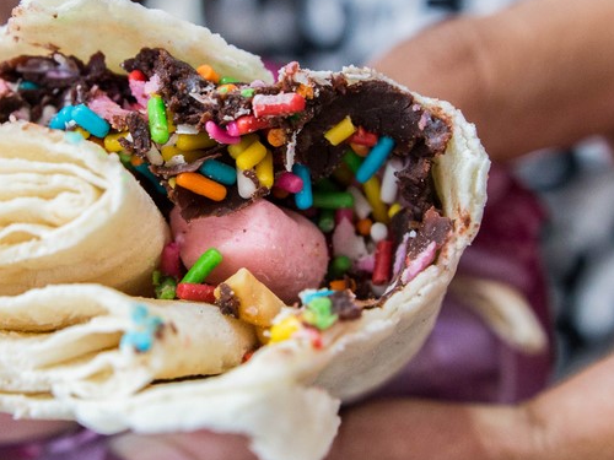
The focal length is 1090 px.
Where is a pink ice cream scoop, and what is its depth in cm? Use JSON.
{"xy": [259, 247], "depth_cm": 14.0}
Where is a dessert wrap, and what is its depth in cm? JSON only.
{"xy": [71, 212], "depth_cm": 13.6}
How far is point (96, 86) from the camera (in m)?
0.15
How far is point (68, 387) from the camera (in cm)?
13.1
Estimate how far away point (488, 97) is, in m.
0.19
